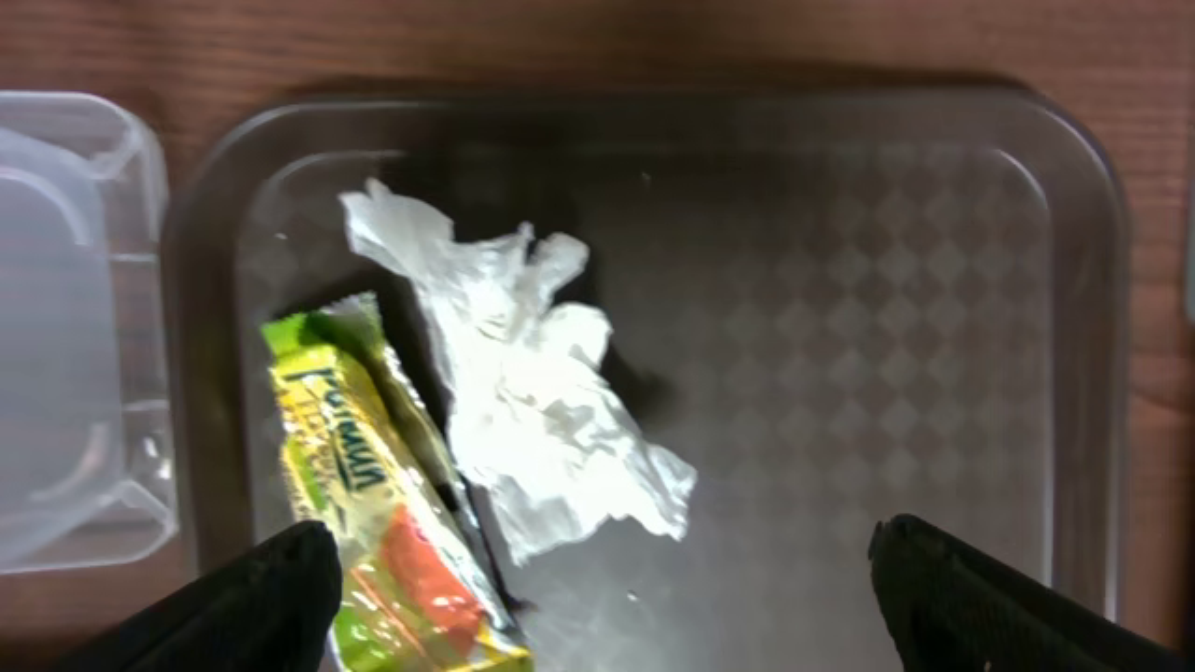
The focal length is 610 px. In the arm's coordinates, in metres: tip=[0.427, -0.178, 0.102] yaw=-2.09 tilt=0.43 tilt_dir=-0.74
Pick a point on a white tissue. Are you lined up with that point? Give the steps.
White tissue: pixel (549, 447)
Going straight down, the gripper lands at: (570, 446)
Gap right in the image ~ -0.005 m
Gap up in the image ~ -0.001 m
Image right, in the arm's axes = (cos(yaw), sin(yaw)) = (cos(-2.09), sin(-2.09)) = (-0.496, -0.868)
Image up, in the arm's axes = (-sin(yaw), cos(yaw)) = (0.868, -0.496)
Move = gap right * image right + gap up * image up = -0.005 * (-0.496, -0.868) + (-0.001) * (0.868, -0.496) = (0.002, 0.005) m
New position = tip + move = (0.427, -0.178) + (0.002, 0.005) = (0.429, -0.173) m
Distance to move = sqrt(0.002**2 + 0.005**2) = 0.005 m
Lined up (within 0.02 m)? 0.005 < 0.02, so yes
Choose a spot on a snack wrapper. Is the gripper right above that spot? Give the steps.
Snack wrapper: pixel (421, 616)
Going straight down, the gripper lands at: (570, 446)
Gap right in the image ~ -0.045 m
Gap up in the image ~ -0.058 m
Image right, in the arm's axes = (cos(yaw), sin(yaw)) = (cos(-2.09), sin(-2.09)) = (-0.496, -0.868)
Image up, in the arm's axes = (-sin(yaw), cos(yaw)) = (0.868, -0.496)
Move = gap right * image right + gap up * image up = -0.045 * (-0.496, -0.868) + (-0.058) * (0.868, -0.496) = (-0.028, 0.068) m
New position = tip + move = (0.427, -0.178) + (-0.028, 0.068) = (0.399, -0.110) m
Distance to move = sqrt((-0.028)**2 + 0.068**2) = 0.074 m
Lined up (within 0.02 m)? 0.074 >= 0.02, so no
